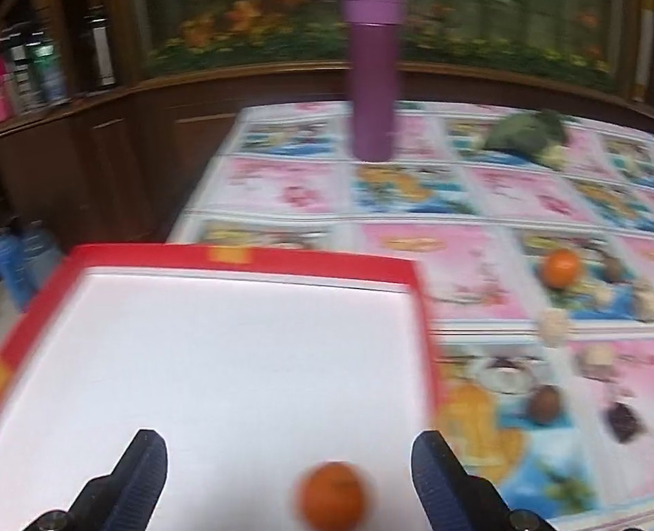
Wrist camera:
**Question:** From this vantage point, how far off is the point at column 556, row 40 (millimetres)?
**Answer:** around 1231 millimetres

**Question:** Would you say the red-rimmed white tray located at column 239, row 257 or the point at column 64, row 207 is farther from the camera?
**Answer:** the point at column 64, row 207

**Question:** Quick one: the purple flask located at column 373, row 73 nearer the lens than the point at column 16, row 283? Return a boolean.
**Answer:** true

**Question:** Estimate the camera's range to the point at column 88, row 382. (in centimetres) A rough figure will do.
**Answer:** around 22 centimetres

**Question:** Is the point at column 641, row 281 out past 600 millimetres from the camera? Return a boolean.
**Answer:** false

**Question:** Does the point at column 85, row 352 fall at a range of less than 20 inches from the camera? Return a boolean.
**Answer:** true

